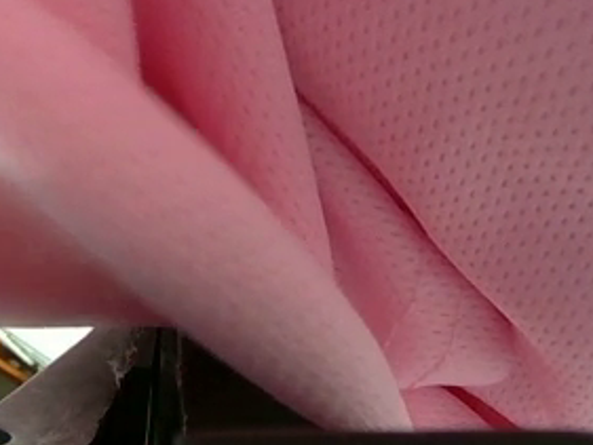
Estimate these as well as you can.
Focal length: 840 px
the spot at (387, 182) depth value - 112mm
depth reading for the spot at (556, 79) - 92mm
measured depth of the spot at (30, 89) - 76mm
3D dist the spot at (378, 66) to the spot at (30, 89) - 42mm
distance from camera to the spot at (513, 83) - 94mm
the spot at (378, 66) distance from lens - 99mm
Euclidean distance the spot at (513, 83) to the spot at (387, 182) - 24mm
the spot at (556, 79)–the spot at (494, 195) distance - 18mm
